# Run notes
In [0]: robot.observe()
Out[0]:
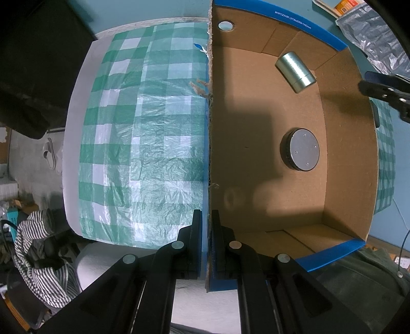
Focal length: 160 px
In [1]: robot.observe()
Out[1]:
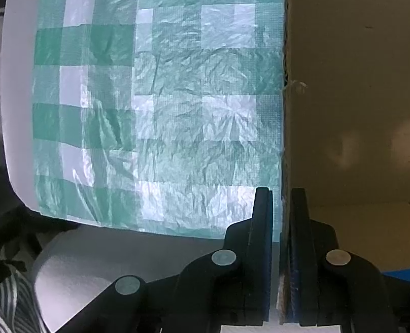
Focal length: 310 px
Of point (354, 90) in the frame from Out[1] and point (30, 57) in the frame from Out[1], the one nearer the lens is point (354, 90) in the frame from Out[1].
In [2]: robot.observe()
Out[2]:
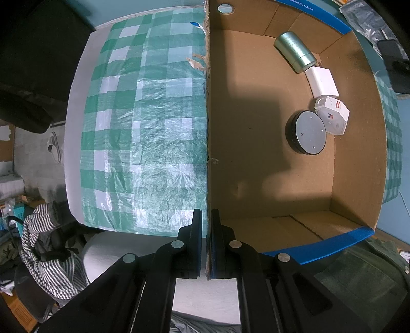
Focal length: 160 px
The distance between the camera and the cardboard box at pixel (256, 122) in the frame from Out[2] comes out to 193 mm.
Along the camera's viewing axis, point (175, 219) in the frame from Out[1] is 228 mm out.
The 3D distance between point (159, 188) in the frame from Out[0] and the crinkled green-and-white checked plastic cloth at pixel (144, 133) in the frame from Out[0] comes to 78 mm.
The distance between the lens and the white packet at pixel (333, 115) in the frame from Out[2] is 151 mm.
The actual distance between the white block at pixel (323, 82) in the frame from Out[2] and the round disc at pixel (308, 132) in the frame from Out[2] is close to 101 mm.
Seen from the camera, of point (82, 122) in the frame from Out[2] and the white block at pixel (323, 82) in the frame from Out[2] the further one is point (82, 122) in the frame from Out[2].
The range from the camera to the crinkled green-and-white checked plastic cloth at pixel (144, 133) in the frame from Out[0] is 201 mm.
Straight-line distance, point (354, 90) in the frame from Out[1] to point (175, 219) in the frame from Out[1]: 154 mm.
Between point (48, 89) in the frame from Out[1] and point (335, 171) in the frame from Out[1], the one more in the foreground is point (335, 171) in the frame from Out[1].
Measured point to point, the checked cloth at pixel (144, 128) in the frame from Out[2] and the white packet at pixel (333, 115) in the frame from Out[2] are 263 mm apart.
